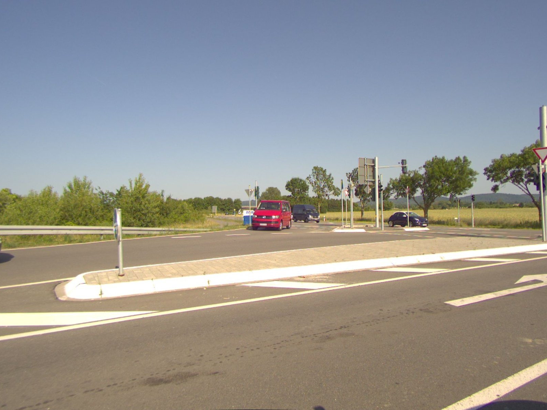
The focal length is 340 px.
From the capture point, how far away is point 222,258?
25.7 feet

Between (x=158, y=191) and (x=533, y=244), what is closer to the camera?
(x=533, y=244)

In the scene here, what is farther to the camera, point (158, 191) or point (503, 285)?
point (158, 191)

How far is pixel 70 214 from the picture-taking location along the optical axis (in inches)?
1166

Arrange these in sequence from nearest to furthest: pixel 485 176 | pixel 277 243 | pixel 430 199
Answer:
pixel 277 243
pixel 485 176
pixel 430 199

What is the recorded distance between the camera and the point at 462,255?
10190 mm

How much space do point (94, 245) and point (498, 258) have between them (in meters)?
12.3

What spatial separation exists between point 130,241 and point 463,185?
46.6 m

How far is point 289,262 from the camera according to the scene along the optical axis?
301 inches

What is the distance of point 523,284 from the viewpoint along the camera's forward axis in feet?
21.6

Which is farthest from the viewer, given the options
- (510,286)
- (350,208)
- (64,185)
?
(64,185)

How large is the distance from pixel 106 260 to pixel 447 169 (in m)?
49.3

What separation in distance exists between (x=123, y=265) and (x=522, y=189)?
150ft

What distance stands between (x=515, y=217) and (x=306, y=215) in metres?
24.4

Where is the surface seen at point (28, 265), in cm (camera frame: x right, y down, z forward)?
(-553, 132, 731)

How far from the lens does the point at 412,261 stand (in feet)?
29.0

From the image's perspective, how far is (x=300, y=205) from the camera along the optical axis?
163 ft

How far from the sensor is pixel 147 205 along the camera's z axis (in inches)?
1257

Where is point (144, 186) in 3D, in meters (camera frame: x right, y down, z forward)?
(-12.79, -1.74, 32.71)

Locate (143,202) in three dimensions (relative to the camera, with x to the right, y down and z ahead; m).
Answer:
(-12.80, -0.24, 32.54)

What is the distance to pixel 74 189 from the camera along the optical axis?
111 feet

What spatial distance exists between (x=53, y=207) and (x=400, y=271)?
27923 millimetres

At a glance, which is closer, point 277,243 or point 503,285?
point 503,285
